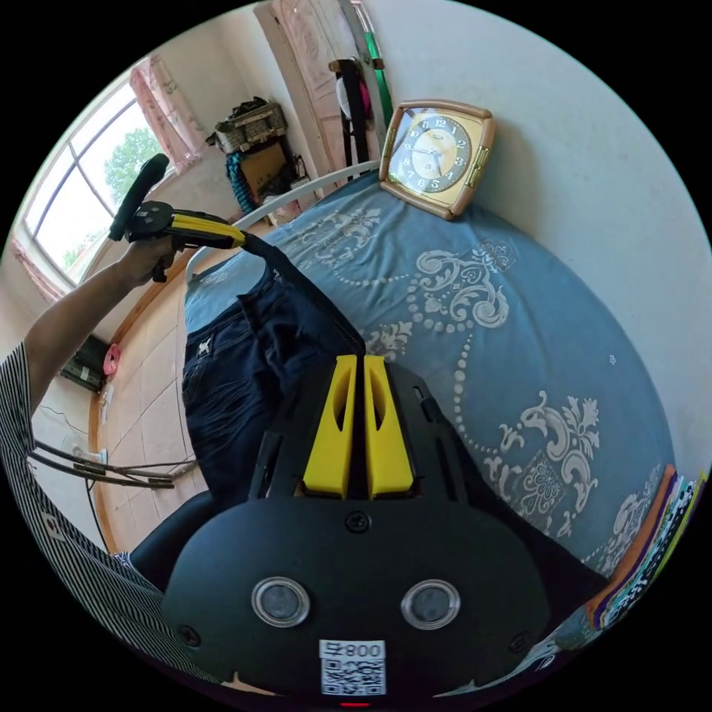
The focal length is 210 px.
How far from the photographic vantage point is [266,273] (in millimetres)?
704

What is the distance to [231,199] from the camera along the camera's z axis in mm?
2277

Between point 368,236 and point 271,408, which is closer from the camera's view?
point 271,408

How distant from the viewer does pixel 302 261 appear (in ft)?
2.432

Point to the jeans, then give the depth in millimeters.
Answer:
(245, 363), 571 millimeters

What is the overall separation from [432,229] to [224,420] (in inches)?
38.58

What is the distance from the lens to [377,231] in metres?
0.737

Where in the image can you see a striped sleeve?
[63,522]

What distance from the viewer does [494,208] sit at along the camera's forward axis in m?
0.664

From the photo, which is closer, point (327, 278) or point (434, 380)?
point (434, 380)

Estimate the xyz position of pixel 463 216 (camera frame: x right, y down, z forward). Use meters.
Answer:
(0.437, -0.621, 0.693)

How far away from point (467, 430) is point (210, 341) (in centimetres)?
83.9

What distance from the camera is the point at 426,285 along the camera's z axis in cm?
59.3

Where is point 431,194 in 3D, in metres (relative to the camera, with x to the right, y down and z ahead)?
(0.310, -0.732, 0.705)

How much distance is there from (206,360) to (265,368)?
0.268m

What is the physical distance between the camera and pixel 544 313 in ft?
1.567

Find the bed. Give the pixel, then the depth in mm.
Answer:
[519, 356], 454 mm

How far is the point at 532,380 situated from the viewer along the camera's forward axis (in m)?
0.423

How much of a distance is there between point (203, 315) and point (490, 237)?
1.217m

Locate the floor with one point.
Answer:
(148, 386)
